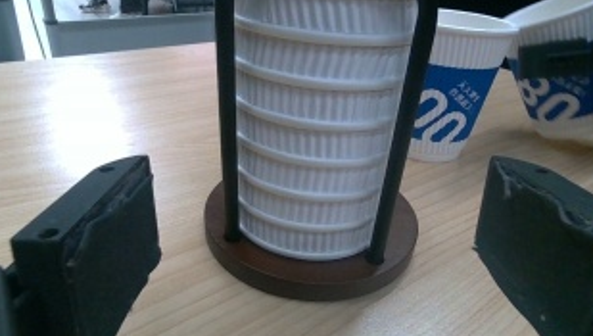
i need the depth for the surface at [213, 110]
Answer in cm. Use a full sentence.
Seen from the camera, the surface at [213, 110] lies at a depth of 34.6 cm.
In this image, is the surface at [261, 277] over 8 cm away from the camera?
Yes
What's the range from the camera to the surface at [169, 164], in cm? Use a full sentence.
The camera sees the surface at [169, 164] at a depth of 26.4 cm.
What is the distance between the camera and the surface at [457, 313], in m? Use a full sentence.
The surface at [457, 313] appears at a camera distance of 0.171 m.
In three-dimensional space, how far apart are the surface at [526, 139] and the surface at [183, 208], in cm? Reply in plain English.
Straight-line distance, the surface at [526, 139] to the surface at [183, 208]: 27.6 cm.
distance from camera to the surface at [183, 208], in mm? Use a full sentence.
From where the picture was taken, the surface at [183, 208] is about 224 mm away.
